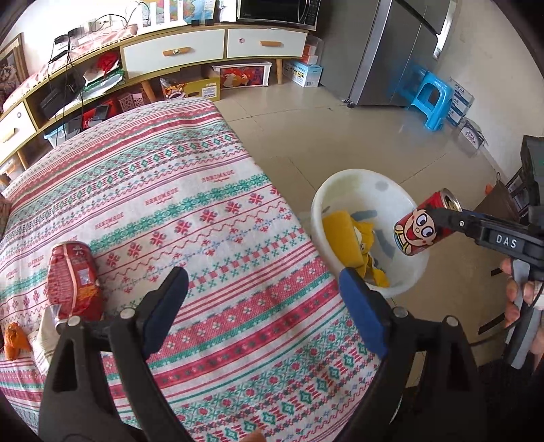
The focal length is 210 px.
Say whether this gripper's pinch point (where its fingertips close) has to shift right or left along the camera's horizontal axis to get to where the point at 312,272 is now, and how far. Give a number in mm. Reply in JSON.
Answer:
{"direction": "right", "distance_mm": 48}

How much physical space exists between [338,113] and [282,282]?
43.44 inches

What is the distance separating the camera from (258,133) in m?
0.807

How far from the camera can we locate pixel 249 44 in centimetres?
79.4

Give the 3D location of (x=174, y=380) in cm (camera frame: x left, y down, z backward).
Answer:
(7.2, 13.5, -11.8)

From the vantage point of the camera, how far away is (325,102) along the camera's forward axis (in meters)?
1.064

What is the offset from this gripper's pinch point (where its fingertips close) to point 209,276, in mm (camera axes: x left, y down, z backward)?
(47, 20, -43)

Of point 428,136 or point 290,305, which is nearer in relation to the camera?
point 290,305

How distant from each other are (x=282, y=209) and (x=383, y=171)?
77.0 cm

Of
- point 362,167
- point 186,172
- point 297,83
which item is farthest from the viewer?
point 297,83

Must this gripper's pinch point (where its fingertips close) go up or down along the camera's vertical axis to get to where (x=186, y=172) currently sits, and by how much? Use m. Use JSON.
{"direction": "up", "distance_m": 0.084}

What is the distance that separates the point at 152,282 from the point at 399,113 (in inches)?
71.33

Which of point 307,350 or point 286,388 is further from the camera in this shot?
point 307,350

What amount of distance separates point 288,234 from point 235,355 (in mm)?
127

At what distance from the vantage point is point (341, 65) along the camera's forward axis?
95.4 centimetres

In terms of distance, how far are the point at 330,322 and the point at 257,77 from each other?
123.9cm

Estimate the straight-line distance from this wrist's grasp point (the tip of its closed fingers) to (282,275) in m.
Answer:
0.064

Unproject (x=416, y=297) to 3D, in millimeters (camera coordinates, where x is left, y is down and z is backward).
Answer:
(-490, 267, -494)

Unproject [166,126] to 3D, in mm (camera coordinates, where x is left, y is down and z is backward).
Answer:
(150, -134, -279)

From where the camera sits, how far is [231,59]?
0.837 m

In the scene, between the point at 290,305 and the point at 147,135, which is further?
the point at 147,135

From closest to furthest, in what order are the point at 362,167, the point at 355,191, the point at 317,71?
1. the point at 355,191
2. the point at 362,167
3. the point at 317,71

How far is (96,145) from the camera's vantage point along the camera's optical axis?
9.82 inches

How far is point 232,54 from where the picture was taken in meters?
0.813

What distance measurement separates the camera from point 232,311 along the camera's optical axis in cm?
15.9

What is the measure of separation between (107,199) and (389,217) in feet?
1.387

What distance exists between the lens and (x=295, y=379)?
13.0 cm
